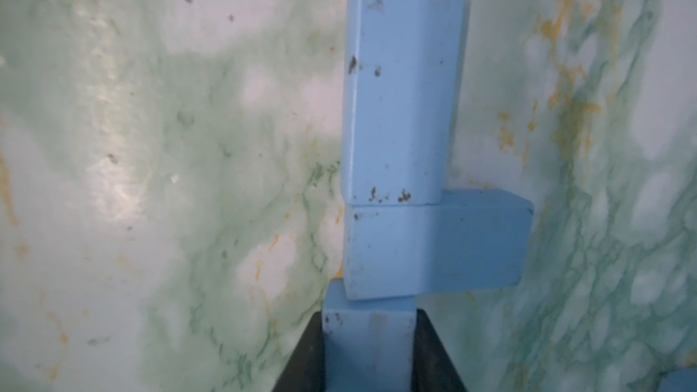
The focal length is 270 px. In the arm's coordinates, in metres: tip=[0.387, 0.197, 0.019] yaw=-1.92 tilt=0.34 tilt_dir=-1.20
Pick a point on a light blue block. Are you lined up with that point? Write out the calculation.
Light blue block: pixel (368, 355)
Where the gripper would land: (359, 327)
Offset right in the image ≈ 0.000 m
Offset up in the image ≈ 0.000 m
Image right, in the arm's axes = (cos(yaw), sin(yaw)) = (cos(-1.92), sin(-1.92)) = (-0.342, -0.940)
Image up, in the arm's axes = (-sin(yaw), cos(yaw)) = (0.940, -0.342)
Move = offset right × image right + offset up × image up = 0.000 × (-0.342, -0.940) + 0.000 × (0.940, -0.342) = (0.000, 0.000) m
Target = tip + move = (0.387, 0.197) + (0.000, 0.000) = (0.387, 0.197) m
Distance to move = √(0.000² + 0.000²) = 0.000 m
Lined up (within 0.02 m)? 0.000 < 0.02, so yes
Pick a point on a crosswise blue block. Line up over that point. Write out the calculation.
Crosswise blue block: pixel (439, 245)
Where the gripper would land: (359, 327)
Offset right in the image ≈ 0.023 m
Offset up in the image ≈ 0.031 m
Image right, in the arm's axes = (cos(yaw), sin(yaw)) = (cos(-1.92), sin(-1.92)) = (-0.342, -0.940)
Image up, in the arm's axes = (-sin(yaw), cos(yaw)) = (0.940, -0.342)
Move = offset right × image right + offset up × image up = 0.023 × (-0.342, -0.940) + 0.031 × (0.940, -0.342) = (0.021, -0.032) m
Target = tip + move = (0.387, 0.197) + (0.021, -0.032) = (0.408, 0.165) m
Distance to move = √(0.021² + (-0.032)²) = 0.038 m
Lined up before moving (within 0.02 m)? 0.038 ≥ 0.02, so no
